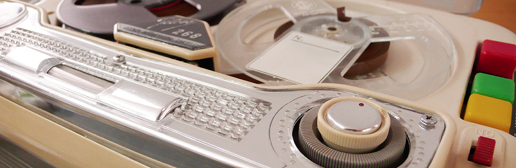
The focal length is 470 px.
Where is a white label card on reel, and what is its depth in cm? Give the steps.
Location: (301, 58)
Opposite edges: (247, 64), (352, 49)
Apparent size = √((352 - 247)² + (64 - 49)²) = 106 px
Physical size ≈ 4.7 cm
Distance = focal length · physical size / apparent size = 470 · 4.7 / 106 = 20.8 cm
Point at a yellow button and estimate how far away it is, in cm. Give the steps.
Location: (488, 112)
Opposite edges: (466, 105), (511, 118)
Apparent size = √((511 - 466)² + (118 - 105)²) = 47 px
Physical size ≈ 1.6 cm
Distance = focal length · physical size / apparent size = 470 · 1.6 / 47 = 16.0 cm
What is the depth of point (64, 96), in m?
0.166
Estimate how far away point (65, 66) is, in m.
0.182
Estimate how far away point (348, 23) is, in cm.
23.8
